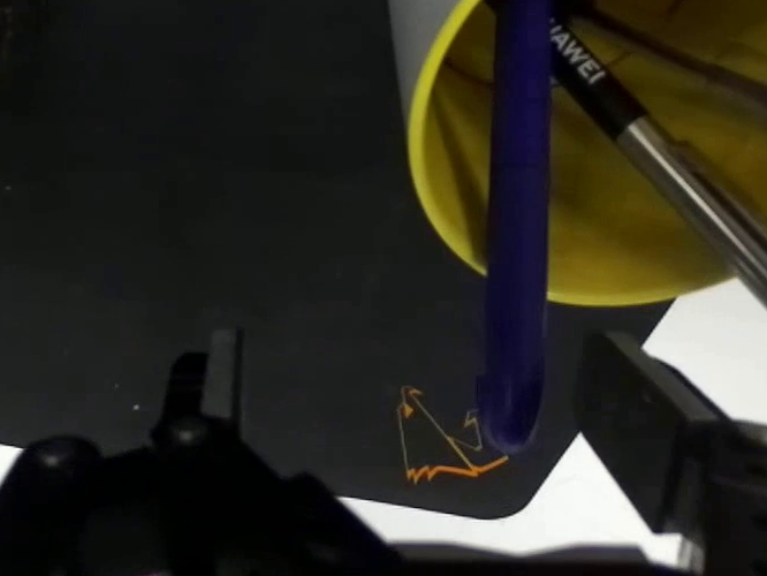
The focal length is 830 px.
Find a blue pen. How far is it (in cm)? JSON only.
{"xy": [517, 222], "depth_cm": 14.8}
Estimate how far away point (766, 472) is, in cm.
11.4
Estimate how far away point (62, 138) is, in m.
0.27
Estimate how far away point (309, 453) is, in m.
0.37
